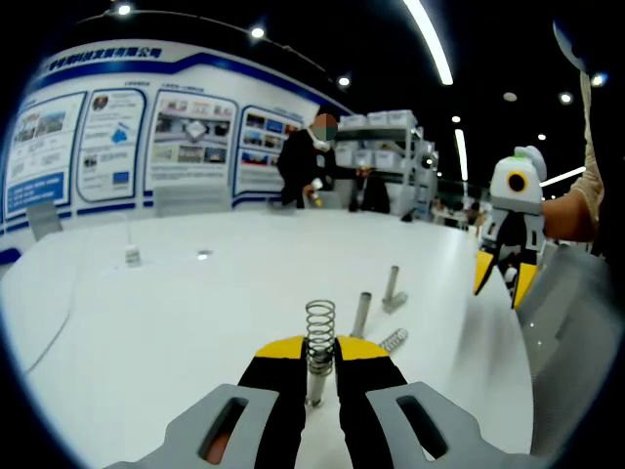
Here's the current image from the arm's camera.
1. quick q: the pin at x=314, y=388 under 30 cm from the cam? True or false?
True.
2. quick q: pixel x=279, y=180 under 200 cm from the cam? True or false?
False.
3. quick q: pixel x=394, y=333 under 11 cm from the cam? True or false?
False.
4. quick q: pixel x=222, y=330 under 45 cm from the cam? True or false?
True.
